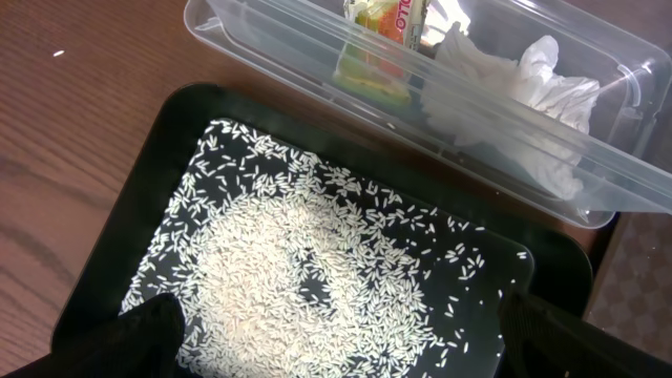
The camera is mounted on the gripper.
With respect to the gripper, is the white tissue located on the left or on the right?

right

How far does the black tray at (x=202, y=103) sit from the gripper fingertips (cm)? A rough figure will do. Just the number.

18

In gripper-forward terms, how far away is the white tissue from the tips (cm)? A rough figure will do. Just the number.

14

